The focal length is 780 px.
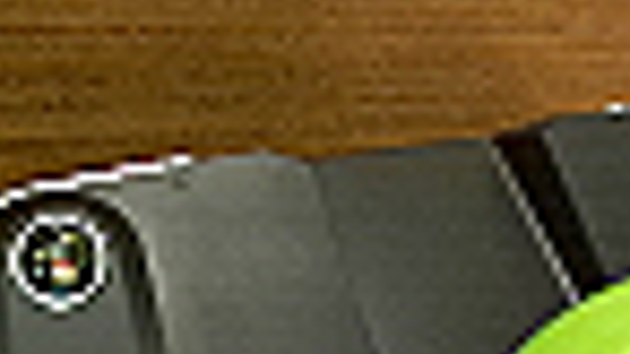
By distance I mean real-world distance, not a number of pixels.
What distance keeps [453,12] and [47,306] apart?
663 millimetres

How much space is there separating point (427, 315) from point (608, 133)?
22.3cm

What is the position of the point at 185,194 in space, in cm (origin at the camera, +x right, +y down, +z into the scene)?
(-8.4, 1.2, 50.9)

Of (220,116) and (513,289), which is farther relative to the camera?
(220,116)

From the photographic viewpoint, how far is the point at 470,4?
976 millimetres

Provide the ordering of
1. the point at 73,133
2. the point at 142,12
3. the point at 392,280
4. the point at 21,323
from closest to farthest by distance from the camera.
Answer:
1. the point at 21,323
2. the point at 392,280
3. the point at 73,133
4. the point at 142,12

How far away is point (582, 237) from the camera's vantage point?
0.591 metres

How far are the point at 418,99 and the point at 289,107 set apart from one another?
0.149 meters

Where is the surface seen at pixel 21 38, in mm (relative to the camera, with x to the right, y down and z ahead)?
(-309, -144, 838)

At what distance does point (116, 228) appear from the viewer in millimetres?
481

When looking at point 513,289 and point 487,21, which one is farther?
point 487,21

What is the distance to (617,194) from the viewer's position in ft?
2.015

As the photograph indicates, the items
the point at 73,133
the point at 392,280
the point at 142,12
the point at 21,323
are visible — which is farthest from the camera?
the point at 142,12

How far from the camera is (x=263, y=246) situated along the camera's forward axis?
50.5 centimetres

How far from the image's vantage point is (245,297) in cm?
48.4

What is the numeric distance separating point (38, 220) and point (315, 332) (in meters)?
0.180

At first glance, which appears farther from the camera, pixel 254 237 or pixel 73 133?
pixel 73 133

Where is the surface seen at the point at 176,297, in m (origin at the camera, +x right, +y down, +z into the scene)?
(-0.084, 0.074, 0.471)

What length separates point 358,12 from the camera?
93.9 cm

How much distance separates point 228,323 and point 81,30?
498 mm

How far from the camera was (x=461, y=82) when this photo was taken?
90.8cm

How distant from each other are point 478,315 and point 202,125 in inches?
12.39

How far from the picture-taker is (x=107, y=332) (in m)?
0.450
